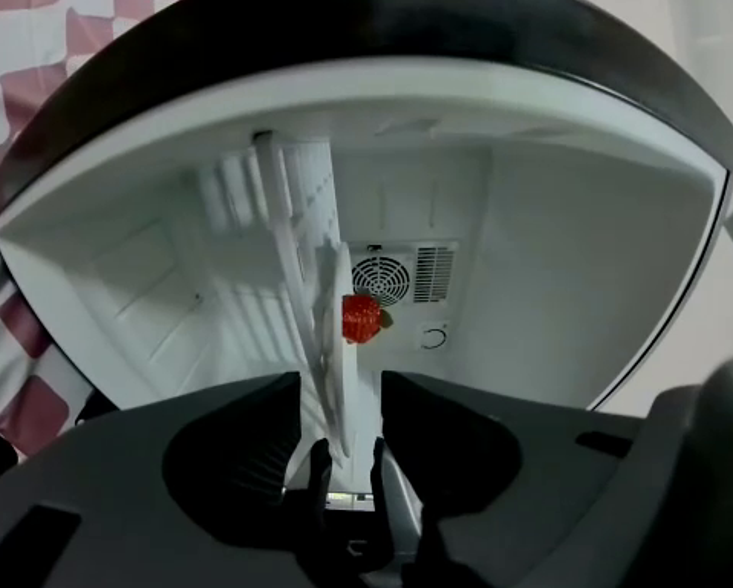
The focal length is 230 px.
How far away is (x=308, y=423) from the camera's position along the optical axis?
0.310 meters

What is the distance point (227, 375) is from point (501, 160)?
474 millimetres

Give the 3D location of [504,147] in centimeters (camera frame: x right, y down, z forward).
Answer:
(13.9, -13.8, 18.4)

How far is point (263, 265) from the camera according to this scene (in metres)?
0.277

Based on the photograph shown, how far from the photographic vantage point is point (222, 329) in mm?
327

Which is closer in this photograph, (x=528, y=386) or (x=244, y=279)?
(x=528, y=386)

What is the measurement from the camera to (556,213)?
148mm

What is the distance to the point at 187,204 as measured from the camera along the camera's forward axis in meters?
0.216

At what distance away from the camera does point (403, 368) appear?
1.243 ft

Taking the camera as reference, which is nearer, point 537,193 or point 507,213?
point 537,193

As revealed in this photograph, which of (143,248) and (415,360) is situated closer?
(143,248)

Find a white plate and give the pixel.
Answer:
(345, 388)

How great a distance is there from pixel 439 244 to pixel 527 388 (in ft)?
0.591

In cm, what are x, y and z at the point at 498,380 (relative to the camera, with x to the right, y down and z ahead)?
(15.3, 10.3, 25.1)

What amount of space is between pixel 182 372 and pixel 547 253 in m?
0.407

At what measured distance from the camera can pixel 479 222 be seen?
0.250 m

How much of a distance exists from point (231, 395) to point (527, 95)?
10.8 centimetres

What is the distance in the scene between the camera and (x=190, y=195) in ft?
0.689
